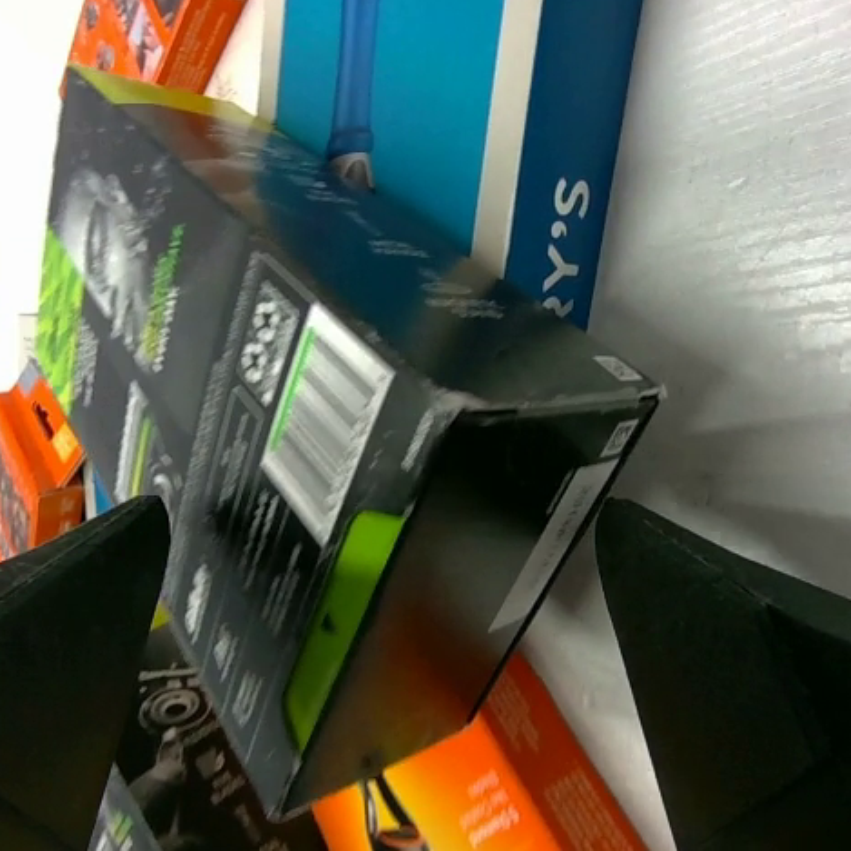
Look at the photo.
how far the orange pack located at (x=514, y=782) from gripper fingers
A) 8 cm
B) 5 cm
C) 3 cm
A) 8 cm
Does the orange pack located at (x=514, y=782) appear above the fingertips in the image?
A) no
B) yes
A) no
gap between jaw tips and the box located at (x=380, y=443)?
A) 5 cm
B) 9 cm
A) 5 cm
